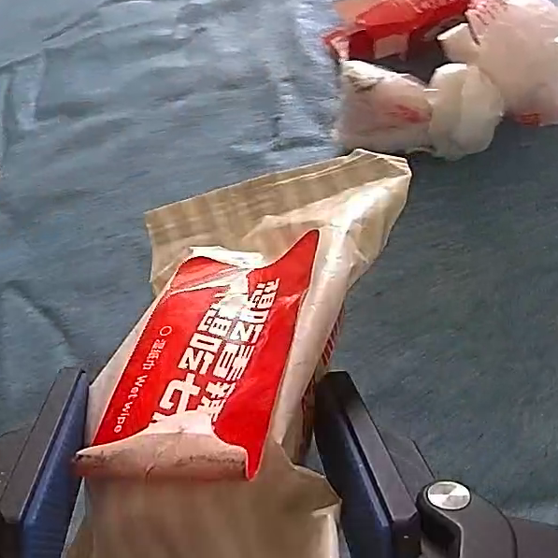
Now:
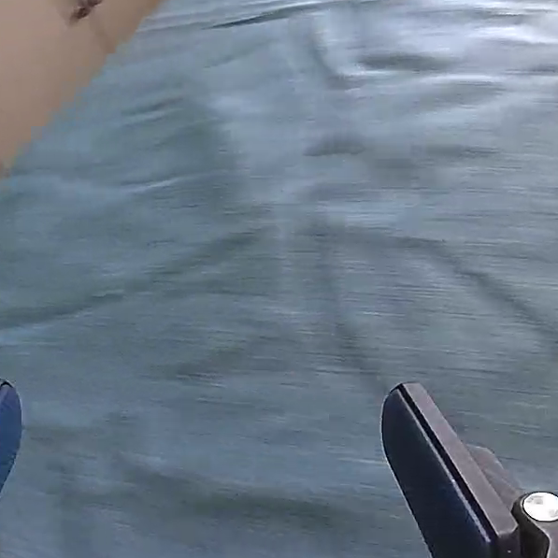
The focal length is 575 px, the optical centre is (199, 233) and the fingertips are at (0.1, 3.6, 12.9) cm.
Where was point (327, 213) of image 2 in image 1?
out of view
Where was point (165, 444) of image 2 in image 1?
out of view
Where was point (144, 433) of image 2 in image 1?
out of view
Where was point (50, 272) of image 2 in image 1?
out of view
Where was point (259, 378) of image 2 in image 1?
out of view
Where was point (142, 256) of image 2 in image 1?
out of view
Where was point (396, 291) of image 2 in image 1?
out of view
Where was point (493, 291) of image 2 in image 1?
[53, 323]
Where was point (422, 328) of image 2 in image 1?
out of view
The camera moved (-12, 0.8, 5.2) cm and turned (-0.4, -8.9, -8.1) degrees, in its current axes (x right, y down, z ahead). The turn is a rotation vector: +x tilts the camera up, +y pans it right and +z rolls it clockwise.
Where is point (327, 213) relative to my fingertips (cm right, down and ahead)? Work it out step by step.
Same point in image 1: out of view, so can't triangulate
Estimated depth ≈ 21.9 cm
Right of the camera = (x - centre x) · depth / focal length = (327 - 199) · 21.9 / 575 = 4.9 cm
Down from the camera = (y - centre y) · depth / focal length = (213 - 233) · 21.9 / 575 = -0.8 cm
Offset = (right, down, depth) - fingertips = (4.9, -0.8, 21.9) - (0.1, 3.6, 12.9) = (4.8, -4.4, 9.0) cm
Between the fingers? no
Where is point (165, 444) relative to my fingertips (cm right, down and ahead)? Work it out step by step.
Same point in image 1: out of view, so can't triangulate
Estimated depth ≈ 17.5 cm
Right of the camera ≈ -1.1 cm
Down from the camera ≈ 6.7 cm
Offset = (right, down, depth) - fingertips = (-1.1, 6.7, 17.5) - (0.1, 3.6, 12.9) = (-1.2, 3.1, 4.6) cm
Between the fingers? no
